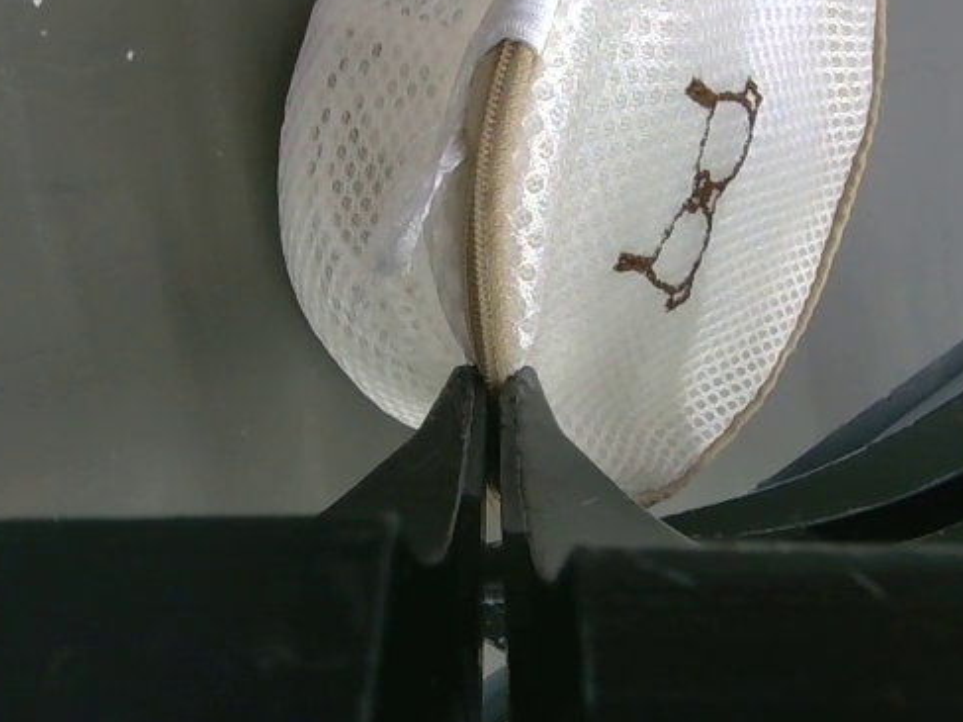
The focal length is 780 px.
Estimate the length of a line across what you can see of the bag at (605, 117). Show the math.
Real span: about 15.2 cm
Edge pixels: (311, 19), (851, 199)
Span in the image = sqrt((851 - 311)^2 + (199 - 19)^2) = 569 px
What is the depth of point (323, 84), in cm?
17.6
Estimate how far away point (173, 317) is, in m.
0.190
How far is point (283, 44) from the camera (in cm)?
20.3
